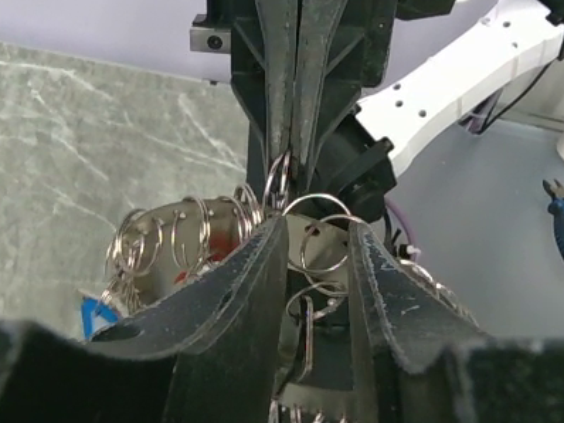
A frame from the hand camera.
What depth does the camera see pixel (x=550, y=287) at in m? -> 0.611 m.
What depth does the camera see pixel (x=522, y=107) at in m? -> 0.901 m.
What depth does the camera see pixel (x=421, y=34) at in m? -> 0.720 m.
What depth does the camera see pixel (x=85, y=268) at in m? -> 0.498 m.
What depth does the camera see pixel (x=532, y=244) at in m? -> 0.652 m.
